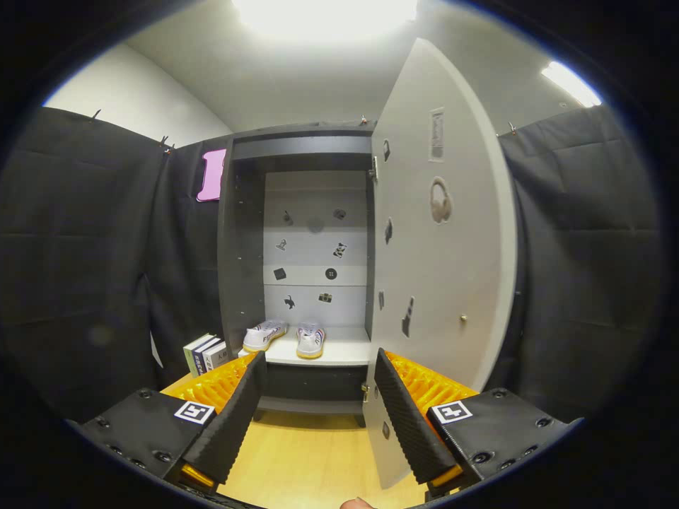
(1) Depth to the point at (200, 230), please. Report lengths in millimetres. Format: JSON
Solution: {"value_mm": 947}
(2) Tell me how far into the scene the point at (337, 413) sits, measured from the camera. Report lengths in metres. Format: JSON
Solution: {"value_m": 0.479}
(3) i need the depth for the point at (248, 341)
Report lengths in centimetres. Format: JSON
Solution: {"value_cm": 49.9}
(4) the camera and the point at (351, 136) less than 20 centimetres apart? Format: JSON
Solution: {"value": false}
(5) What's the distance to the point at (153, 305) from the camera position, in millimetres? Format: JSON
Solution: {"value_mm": 859}
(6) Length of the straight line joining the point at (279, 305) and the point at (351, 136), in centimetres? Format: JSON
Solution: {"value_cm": 63.7}
